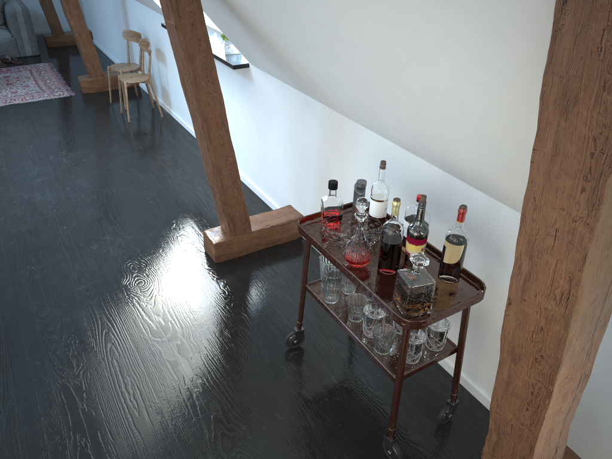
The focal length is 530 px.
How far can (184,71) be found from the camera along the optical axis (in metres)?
2.59

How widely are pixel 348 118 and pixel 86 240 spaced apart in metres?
1.88

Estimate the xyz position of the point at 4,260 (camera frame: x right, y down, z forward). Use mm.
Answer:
(-1816, 189, 3193)

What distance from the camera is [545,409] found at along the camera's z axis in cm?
121

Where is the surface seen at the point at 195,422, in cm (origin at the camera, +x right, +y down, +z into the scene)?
(-47, 82, 226)

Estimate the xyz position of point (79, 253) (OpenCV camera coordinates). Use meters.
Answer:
(-1.40, 0.15, 3.28)

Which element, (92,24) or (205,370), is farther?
(92,24)

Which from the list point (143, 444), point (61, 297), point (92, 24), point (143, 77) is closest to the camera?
point (143, 444)

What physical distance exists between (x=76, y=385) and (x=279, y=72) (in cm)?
193

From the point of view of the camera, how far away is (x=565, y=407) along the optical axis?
1274 mm

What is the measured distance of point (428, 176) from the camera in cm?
229

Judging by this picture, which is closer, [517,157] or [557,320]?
[557,320]

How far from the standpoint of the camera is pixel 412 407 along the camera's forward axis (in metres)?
2.35

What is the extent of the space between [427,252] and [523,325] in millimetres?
973

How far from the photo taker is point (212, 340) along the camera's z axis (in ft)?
8.74

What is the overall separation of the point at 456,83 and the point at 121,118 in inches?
174

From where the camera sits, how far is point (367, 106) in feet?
7.30

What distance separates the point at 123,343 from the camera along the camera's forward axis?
264cm

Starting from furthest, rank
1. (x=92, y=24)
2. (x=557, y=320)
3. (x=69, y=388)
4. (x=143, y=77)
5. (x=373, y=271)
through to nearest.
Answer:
1. (x=92, y=24)
2. (x=143, y=77)
3. (x=69, y=388)
4. (x=373, y=271)
5. (x=557, y=320)

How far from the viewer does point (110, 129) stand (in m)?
4.94

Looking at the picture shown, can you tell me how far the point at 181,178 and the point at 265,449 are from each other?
2.49 m

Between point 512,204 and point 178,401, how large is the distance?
1.62m

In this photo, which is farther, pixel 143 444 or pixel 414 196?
pixel 414 196
